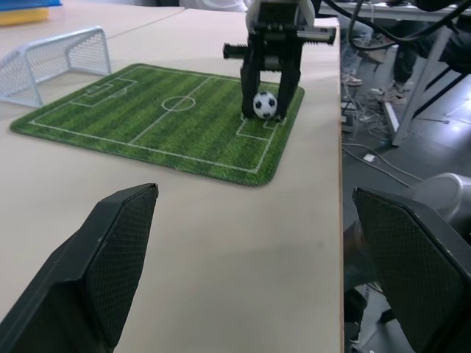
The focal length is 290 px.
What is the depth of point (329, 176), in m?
0.20
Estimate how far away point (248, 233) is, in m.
0.16
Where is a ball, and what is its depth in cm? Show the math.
Position in the image: (265, 105)
Edge pixels: (265, 91), (265, 118)
Apparent size = 118 - 91 = 27 px
Physical size: about 2.4 cm
Depth = focal length * physical size / apparent size = 290 * 2.4 / 27 = 25.8 cm
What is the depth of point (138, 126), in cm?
25.3
